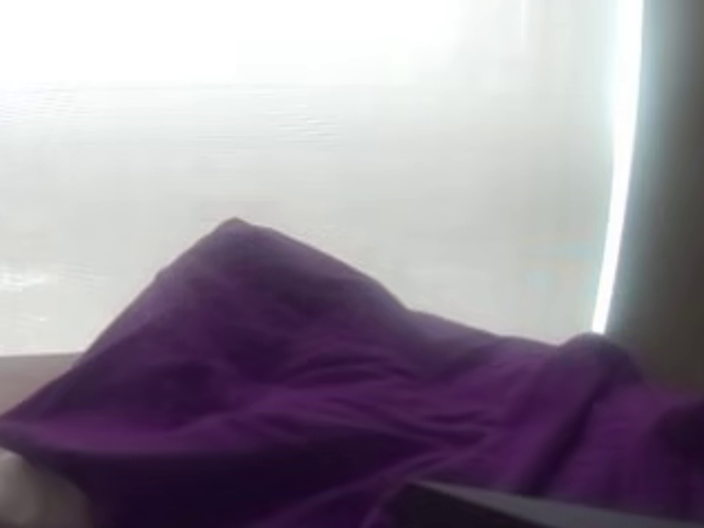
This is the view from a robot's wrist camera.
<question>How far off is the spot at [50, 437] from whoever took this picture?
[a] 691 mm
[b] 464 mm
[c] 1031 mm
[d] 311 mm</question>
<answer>[d]</answer>
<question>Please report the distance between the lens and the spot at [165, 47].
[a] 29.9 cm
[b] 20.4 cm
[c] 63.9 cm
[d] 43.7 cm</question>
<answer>[c]</answer>
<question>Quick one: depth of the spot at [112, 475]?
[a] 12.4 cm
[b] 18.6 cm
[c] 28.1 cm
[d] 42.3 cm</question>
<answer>[c]</answer>
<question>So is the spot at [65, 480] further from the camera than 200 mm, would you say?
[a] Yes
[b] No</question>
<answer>[a]</answer>
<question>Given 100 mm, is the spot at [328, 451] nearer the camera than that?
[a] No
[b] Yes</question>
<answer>[a]</answer>
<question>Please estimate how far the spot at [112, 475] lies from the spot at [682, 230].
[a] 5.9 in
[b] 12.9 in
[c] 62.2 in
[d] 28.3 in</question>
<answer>[d]</answer>
